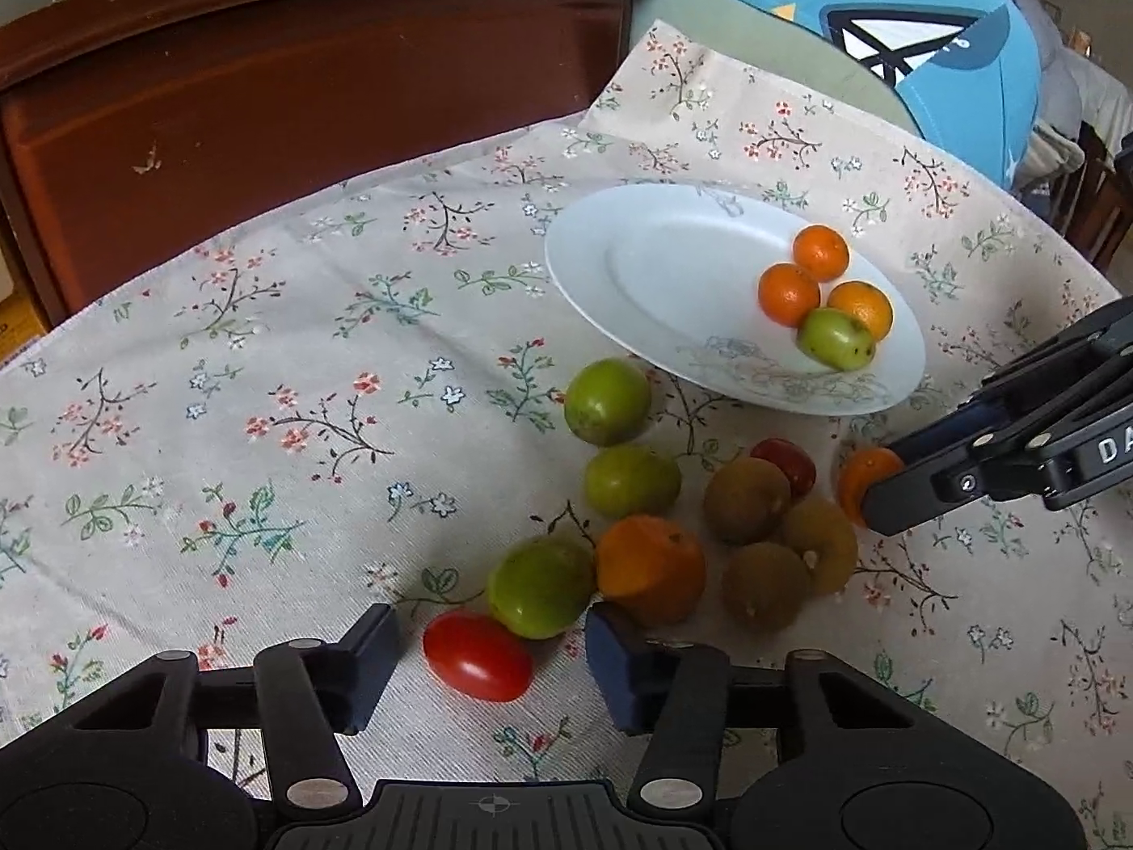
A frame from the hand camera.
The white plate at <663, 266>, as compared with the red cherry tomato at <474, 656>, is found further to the right in the image.
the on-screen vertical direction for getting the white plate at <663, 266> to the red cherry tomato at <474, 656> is down
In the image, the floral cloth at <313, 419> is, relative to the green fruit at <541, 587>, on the left.
